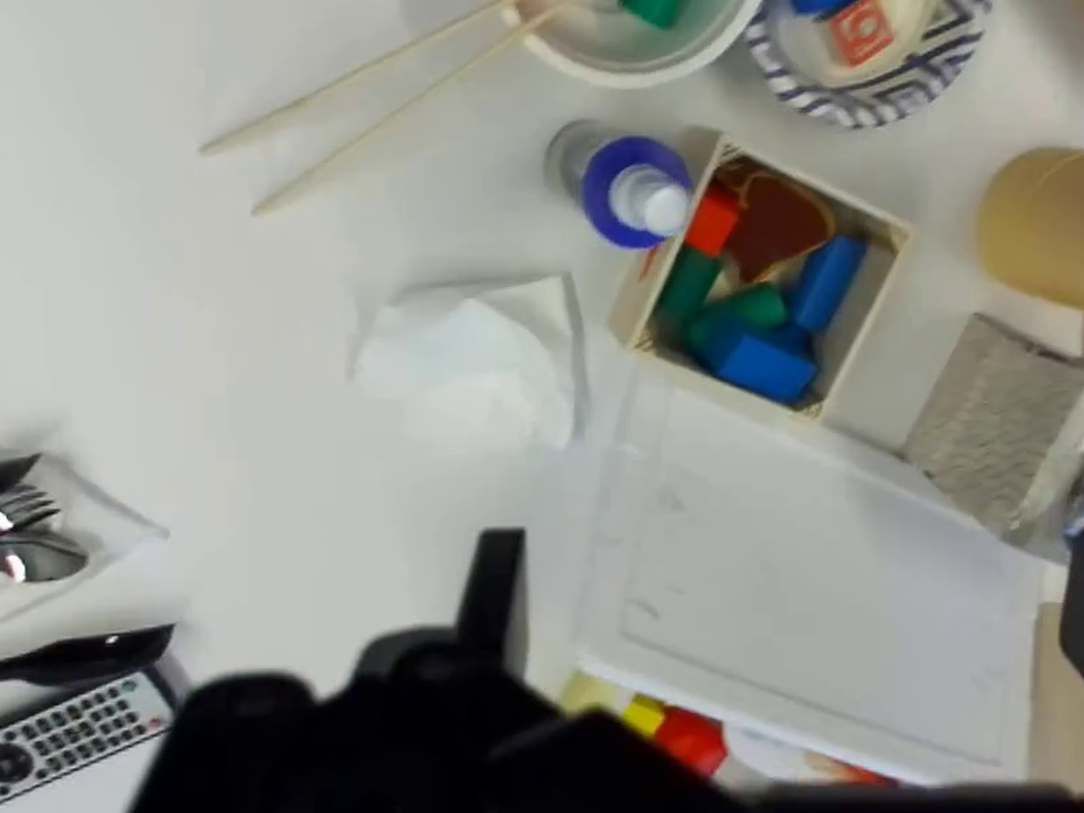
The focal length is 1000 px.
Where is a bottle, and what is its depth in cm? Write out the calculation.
Location: (619, 171)
Endpoints: (585, 215), (659, 142)
Size in pixels = √((659 − 585)² + (215 − 142)²) = 104 px
Actual size ≈ 4.7 cm
Distance = focal length × actual size ÷ size in pixels = 1000 × 4.7 ÷ 104 = 45.2 cm
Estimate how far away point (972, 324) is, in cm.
66.5
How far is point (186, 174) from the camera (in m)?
0.55
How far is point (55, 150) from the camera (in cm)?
53.5
